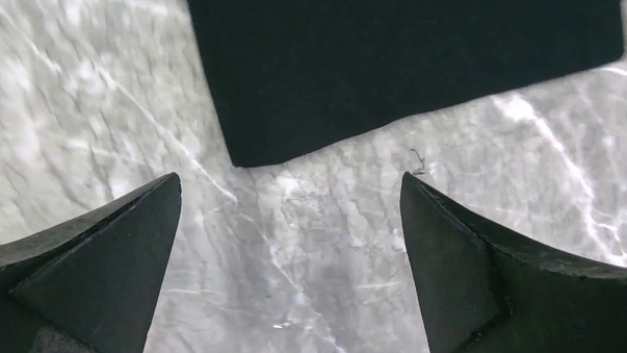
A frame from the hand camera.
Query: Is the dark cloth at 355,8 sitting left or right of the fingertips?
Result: right
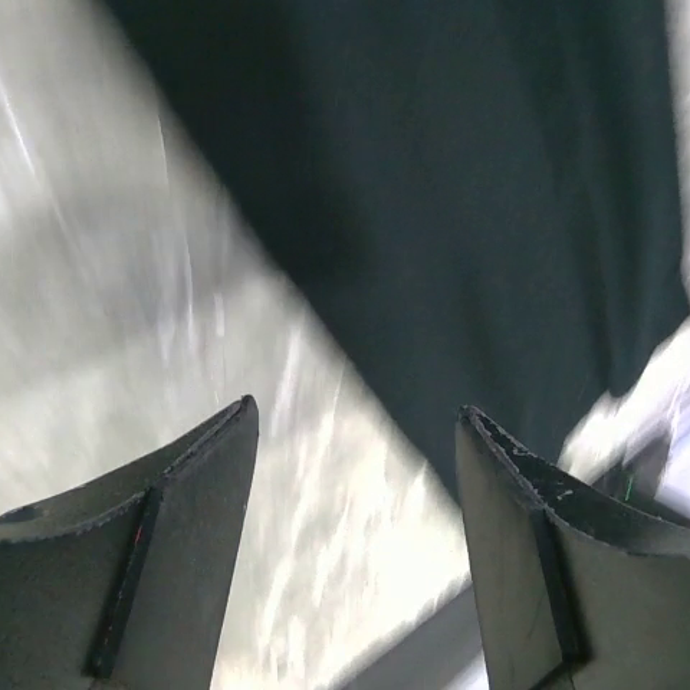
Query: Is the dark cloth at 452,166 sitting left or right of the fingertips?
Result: right
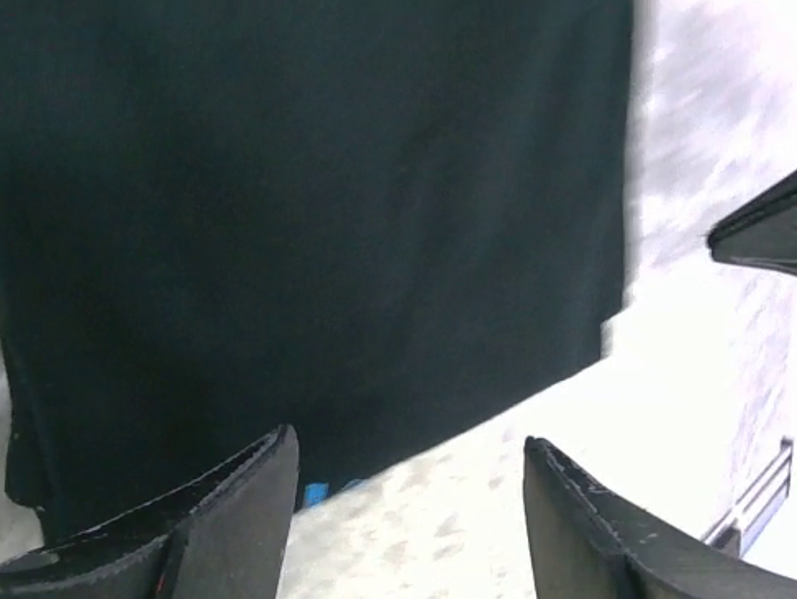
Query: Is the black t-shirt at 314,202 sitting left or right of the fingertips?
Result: left
